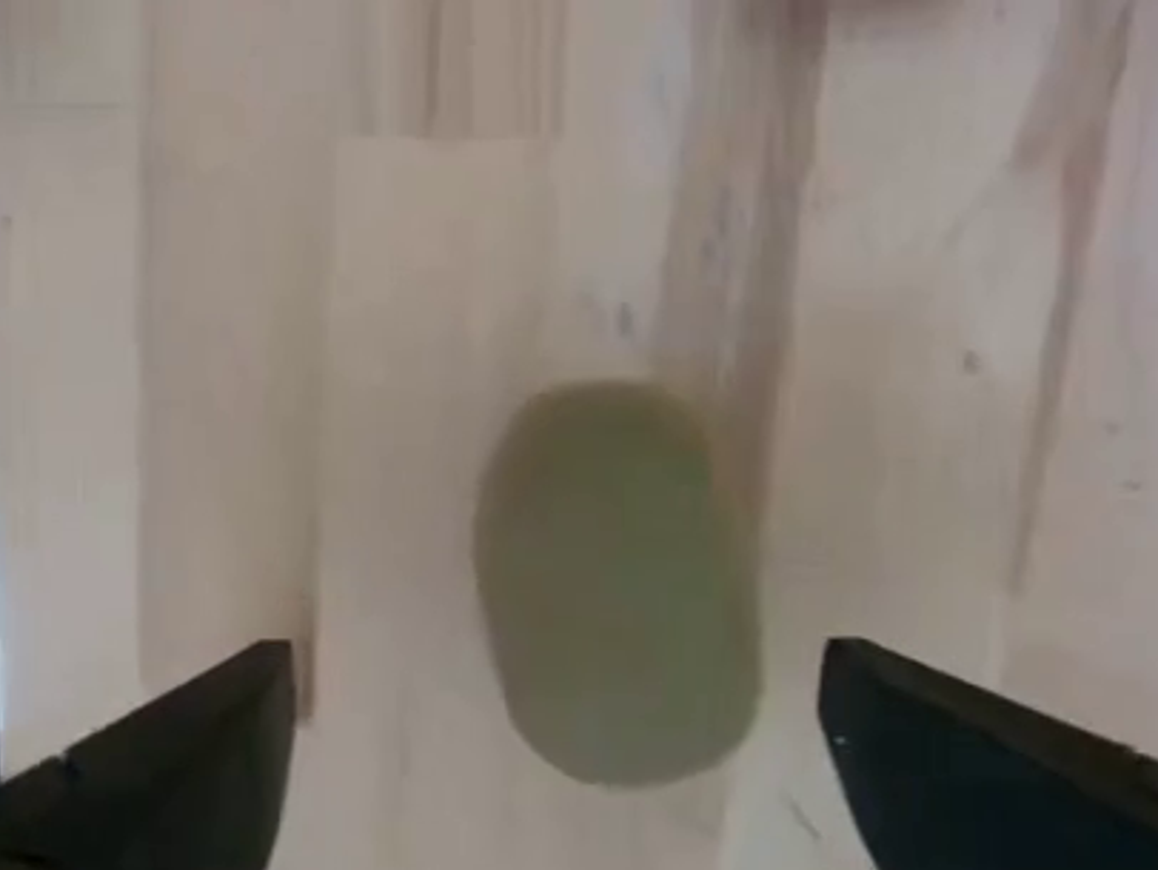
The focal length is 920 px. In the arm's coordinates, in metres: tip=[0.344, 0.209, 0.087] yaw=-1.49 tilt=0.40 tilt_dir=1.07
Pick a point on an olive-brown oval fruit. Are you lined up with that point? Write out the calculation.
Olive-brown oval fruit: at (617, 589)
Spot straight below the gripper: (655, 555)
Offset right in the image ≈ -0.008 m
Offset up in the image ≈ -0.007 m
Image right, in the arm's axes = (cos(yaw), sin(yaw)) = (cos(-1.49), sin(-1.49)) = (0.081, -0.997)
Image up, in the arm's axes = (-sin(yaw), cos(yaw)) = (0.997, 0.081)
Move = offset right · image right + offset up · image up = -0.008 · (0.081, -0.997) + (-0.007) · (0.997, 0.081) = (-0.008, 0.007) m
Goal = tip + move = (0.344, 0.209) + (-0.008, 0.007) = (0.336, 0.216) m
Distance to move = √((-0.008)² + 0.007²) = 0.011 m
Lined up (within 0.02 m)? 0.011 < 0.02, so yes
